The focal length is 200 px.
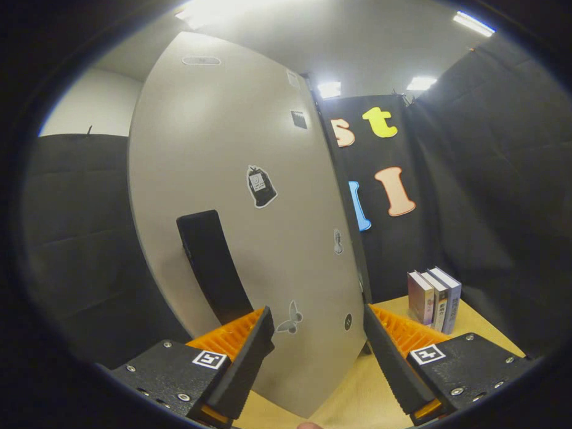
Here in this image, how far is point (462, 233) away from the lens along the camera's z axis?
0.719 m

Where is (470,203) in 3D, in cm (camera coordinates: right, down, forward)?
(88.2, -7.8, 67.7)

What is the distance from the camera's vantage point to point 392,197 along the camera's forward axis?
977 millimetres

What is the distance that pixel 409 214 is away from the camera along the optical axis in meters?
0.944

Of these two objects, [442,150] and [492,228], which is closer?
[492,228]

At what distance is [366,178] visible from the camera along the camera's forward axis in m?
1.020

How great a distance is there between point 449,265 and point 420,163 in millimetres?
687

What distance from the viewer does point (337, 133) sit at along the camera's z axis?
3.528 feet

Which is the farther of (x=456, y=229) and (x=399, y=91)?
(x=399, y=91)

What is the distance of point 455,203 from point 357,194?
54.0 centimetres

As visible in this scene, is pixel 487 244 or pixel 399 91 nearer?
pixel 487 244

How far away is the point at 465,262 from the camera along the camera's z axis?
690mm

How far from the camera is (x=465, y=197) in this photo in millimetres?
703

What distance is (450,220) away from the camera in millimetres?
782

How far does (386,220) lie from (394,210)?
73mm

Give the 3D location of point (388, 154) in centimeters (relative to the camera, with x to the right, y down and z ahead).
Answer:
(56.8, -40.8, 100.1)

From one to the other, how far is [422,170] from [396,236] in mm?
470
